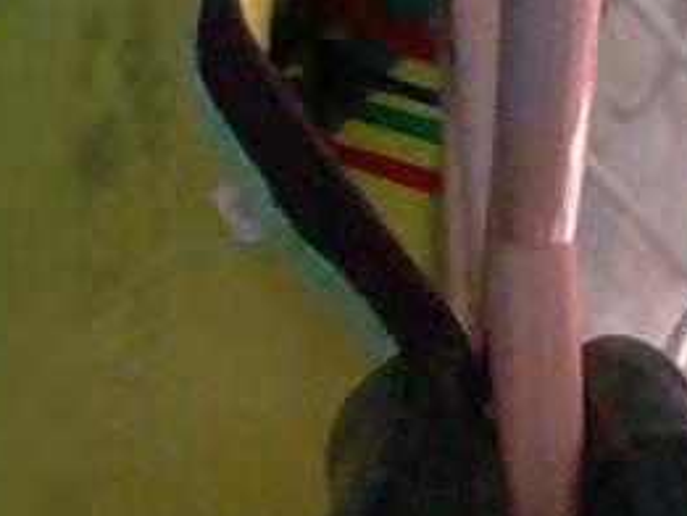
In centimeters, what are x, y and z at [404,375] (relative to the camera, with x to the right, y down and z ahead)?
(0.5, 0.9, 8.2)

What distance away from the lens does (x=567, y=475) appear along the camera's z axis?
7.2cm

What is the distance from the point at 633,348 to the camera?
8.5 cm

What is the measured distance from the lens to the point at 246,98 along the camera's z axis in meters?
0.088

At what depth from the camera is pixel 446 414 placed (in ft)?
0.252

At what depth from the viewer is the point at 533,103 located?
0.077m

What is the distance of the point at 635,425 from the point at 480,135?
1.09 inches

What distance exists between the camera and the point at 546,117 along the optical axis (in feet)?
0.253

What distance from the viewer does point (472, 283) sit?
0.079 meters

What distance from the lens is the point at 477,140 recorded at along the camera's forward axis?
87 mm

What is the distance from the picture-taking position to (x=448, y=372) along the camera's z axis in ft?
0.268

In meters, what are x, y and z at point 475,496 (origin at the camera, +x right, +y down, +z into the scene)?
(0.009, 0.016, 0.069)

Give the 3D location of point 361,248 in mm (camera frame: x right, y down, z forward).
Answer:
(2, -1, 89)
